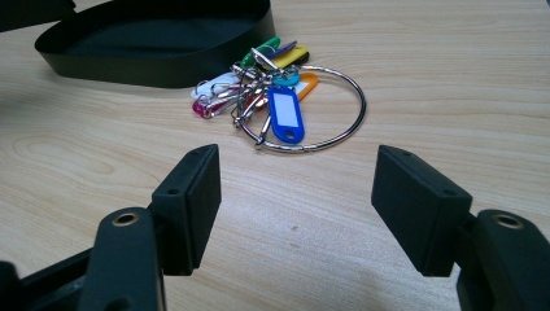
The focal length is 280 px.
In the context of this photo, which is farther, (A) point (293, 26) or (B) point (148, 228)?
(A) point (293, 26)

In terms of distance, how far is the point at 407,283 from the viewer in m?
0.11

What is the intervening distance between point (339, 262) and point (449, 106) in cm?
12.6

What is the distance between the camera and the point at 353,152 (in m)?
0.17

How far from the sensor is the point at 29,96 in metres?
0.29

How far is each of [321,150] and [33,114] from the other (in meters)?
0.28

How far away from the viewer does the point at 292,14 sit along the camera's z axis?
32.0 cm

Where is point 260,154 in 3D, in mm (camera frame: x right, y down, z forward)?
(-9, 0, 178)

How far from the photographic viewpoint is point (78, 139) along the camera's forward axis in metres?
0.23

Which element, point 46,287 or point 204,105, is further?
point 204,105

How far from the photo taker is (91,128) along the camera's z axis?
0.761 ft

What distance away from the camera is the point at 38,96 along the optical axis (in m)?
0.29

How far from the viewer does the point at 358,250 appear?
12.7 centimetres

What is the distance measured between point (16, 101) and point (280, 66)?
0.28 meters

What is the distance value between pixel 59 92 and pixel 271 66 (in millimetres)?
230

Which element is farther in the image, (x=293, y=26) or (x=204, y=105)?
(x=293, y=26)

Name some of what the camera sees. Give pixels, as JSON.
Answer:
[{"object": "big ring", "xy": [365, 105]}]

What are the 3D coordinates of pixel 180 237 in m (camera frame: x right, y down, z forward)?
(-0.023, 0.021, 0.070)
